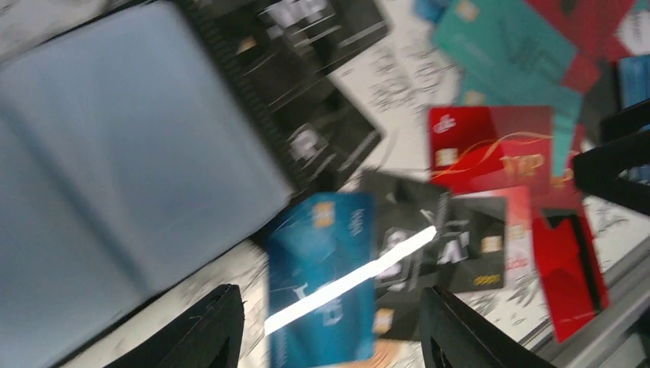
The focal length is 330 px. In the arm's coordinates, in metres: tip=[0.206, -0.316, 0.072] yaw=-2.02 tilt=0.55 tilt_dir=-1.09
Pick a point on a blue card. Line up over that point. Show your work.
Blue card: pixel (321, 238)
Going straight down, the gripper lands at: (286, 256)
Offset right in the image ≈ 0.017 m
Offset up in the image ≈ 0.007 m
Image right, in the arm's axes = (cos(yaw), sin(yaw)) = (cos(-2.02), sin(-2.02)) = (-0.434, -0.901)
Image up, in the arm's axes = (-sin(yaw), cos(yaw)) = (0.901, -0.434)
Move = offset right * image right + offset up * image up = 0.017 * (-0.434, -0.901) + 0.007 * (0.901, -0.434) = (-0.001, -0.018) m
Goal = tip + move = (0.206, -0.316) + (-0.001, -0.018) = (0.205, -0.334) m
Length of the move = sqrt((-0.001)^2 + (-0.018)^2) = 0.018 m
Lined up already (within 0.02 m)? 0.018 < 0.02, so yes
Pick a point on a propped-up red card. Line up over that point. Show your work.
Propped-up red card: pixel (490, 141)
Going straight down, the gripper lands at: (286, 256)
Offset right in the image ≈ 0.119 m
Offset up in the image ≈ 0.055 m
Image right, in the arm's axes = (cos(yaw), sin(yaw)) = (cos(-2.02), sin(-2.02)) = (-0.434, -0.901)
Image up, in the arm's axes = (-sin(yaw), cos(yaw)) = (0.901, -0.434)
Move = offset right * image right + offset up * image up = 0.119 * (-0.434, -0.901) + 0.055 * (0.901, -0.434) = (-0.002, -0.131) m
Goal = tip + move = (0.206, -0.316) + (-0.002, -0.131) = (0.204, -0.447) m
Length of the move = sqrt((-0.002)^2 + (-0.131)^2) = 0.131 m
Lined up already (within 0.02 m)? 0.131 >= 0.02, so no
